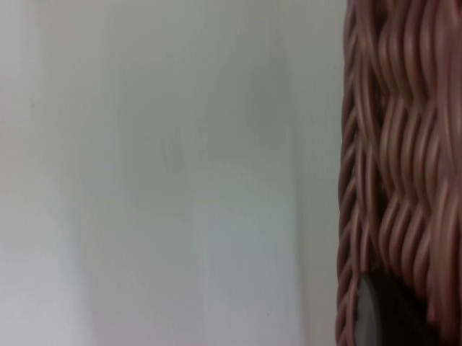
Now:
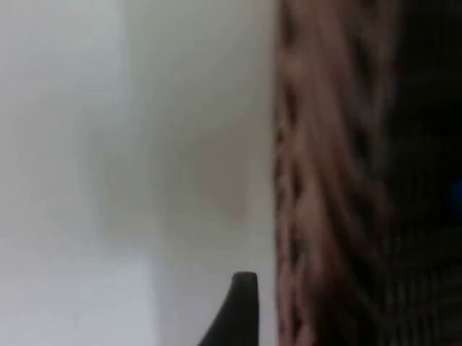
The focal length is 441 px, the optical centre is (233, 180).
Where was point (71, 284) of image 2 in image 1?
[30, 77]
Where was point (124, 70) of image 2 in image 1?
out of view
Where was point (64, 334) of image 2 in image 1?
[23, 121]
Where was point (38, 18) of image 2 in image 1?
out of view
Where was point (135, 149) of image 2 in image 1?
out of view
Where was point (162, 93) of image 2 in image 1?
out of view
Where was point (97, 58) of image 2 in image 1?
out of view
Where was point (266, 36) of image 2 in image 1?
out of view
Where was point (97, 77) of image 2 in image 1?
out of view
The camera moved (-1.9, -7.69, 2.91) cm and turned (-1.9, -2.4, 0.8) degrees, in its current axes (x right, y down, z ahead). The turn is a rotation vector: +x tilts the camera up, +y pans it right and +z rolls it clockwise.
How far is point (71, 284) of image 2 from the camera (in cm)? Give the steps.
Match in image 1: (30, 77)
Lens distortion: small
Corrected for the turn = (30, 77) rotated by (1.9, 2.4, -0.8) degrees = (49, 66)
Disparity in y = 66 - 284 = -218 px
Pixels from centre = 66 - 180 = -114 px
Depth = (focal length * move down - pixels from centre * move ahead) / disparity = (441 * (-7.69) - (-114) * 2.91) / (-218) = (-3391.29 - (-331.74)) / (-218) = -3059.55 / (-218) = 14.0 cm
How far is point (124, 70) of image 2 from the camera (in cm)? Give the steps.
Match in image 1: out of view, so can't triangulate
Depth: about 13.6 cm
